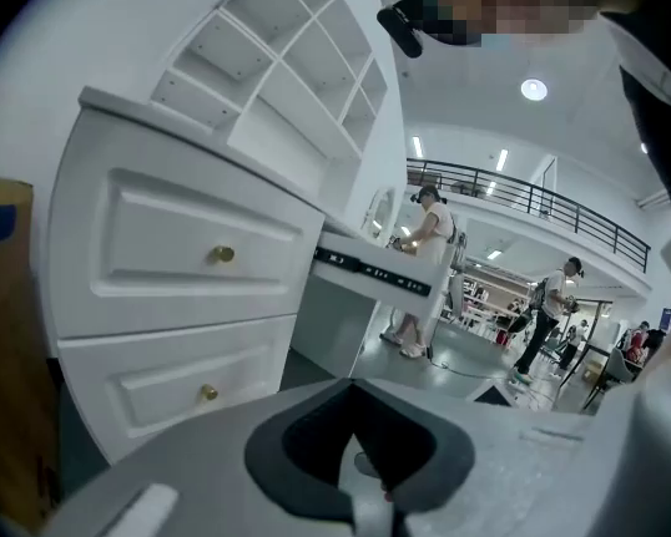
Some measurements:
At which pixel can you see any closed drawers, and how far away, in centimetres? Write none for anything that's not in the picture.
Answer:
<183, 246>, 18.2 cm
